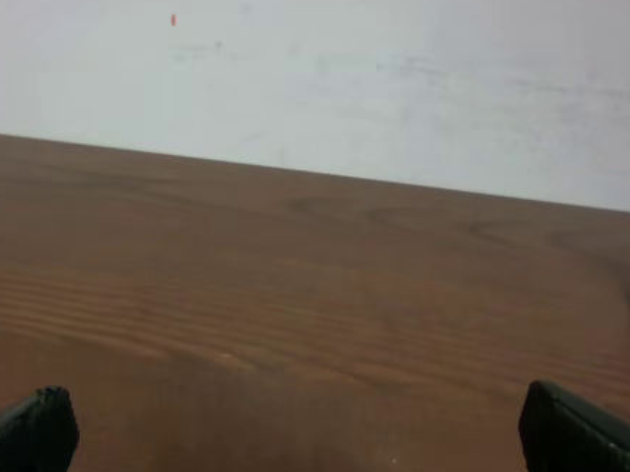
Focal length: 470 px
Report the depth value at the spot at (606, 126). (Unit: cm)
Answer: Its depth is about 57.3 cm.
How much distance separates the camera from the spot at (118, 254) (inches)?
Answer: Approximately 16.5 in.
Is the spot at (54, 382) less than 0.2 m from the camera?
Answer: Nope.
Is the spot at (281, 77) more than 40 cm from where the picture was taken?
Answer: Yep.
